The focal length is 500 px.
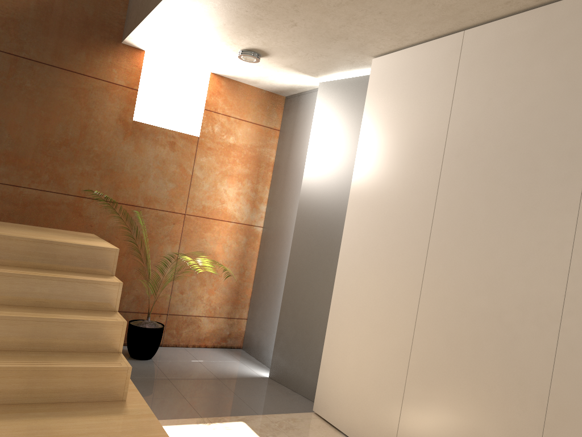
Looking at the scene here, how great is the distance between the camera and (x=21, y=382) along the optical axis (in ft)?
7.89

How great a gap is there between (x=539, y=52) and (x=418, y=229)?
1.08 m

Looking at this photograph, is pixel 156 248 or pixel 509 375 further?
pixel 156 248

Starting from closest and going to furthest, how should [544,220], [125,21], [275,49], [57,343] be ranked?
[544,220] < [57,343] < [275,49] < [125,21]

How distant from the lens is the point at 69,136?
13.2ft

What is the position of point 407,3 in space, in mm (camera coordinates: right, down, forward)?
(615, -1135, 2667)

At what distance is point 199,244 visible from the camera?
183 inches

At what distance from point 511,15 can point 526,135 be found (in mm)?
686

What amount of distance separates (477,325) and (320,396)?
1.37 metres

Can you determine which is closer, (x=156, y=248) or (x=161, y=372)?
(x=161, y=372)

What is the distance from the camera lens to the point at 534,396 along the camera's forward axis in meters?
2.16

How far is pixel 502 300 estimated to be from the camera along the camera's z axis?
93.0 inches

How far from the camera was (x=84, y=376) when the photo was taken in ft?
8.36

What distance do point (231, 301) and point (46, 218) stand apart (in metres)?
1.81

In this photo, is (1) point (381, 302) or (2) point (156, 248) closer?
(1) point (381, 302)

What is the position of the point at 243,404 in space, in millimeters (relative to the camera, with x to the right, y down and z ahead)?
(-327, 1283, 3473)

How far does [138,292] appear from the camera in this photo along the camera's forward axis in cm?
441

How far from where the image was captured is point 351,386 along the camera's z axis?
317cm

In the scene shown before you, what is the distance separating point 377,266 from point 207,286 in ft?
6.88

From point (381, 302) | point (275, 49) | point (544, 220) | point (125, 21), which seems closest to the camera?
point (544, 220)

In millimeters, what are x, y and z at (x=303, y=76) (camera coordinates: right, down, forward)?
(103, -1194, 4244)

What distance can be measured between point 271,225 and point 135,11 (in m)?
2.16

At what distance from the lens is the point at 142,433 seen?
2318 mm
